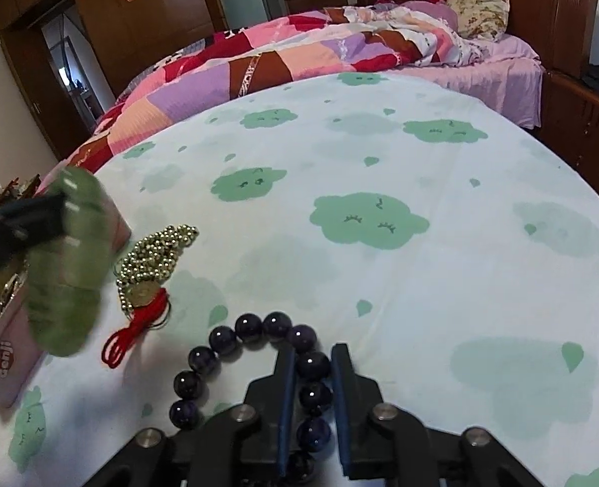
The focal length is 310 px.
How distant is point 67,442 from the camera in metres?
0.11

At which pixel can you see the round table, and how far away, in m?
[418, 174], 0.190 m

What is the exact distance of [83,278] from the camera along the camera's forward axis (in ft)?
0.27

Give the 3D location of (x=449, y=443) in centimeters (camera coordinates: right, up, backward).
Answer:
(3.9, -5.1, -6.1)

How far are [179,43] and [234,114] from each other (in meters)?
3.00

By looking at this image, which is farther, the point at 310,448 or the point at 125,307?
the point at 125,307

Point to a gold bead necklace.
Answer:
[157,255]

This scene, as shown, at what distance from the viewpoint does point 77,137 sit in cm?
286.5

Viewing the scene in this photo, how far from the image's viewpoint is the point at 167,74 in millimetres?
914

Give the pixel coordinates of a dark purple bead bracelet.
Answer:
[228,340]

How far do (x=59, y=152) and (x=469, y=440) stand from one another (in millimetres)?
3803

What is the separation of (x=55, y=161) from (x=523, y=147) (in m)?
3.66

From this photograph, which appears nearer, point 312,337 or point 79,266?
point 79,266

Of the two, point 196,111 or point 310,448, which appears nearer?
point 310,448

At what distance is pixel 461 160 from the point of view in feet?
0.62

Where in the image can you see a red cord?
(132, 335)

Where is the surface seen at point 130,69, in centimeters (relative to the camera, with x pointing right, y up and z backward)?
(-170.4, 181.5, -240.7)

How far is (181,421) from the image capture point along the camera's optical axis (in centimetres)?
10.7

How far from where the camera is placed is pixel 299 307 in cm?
14.5

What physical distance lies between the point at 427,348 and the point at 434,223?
0.242 ft

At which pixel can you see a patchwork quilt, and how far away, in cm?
(293,54), 82.5 cm

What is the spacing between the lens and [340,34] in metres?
0.90
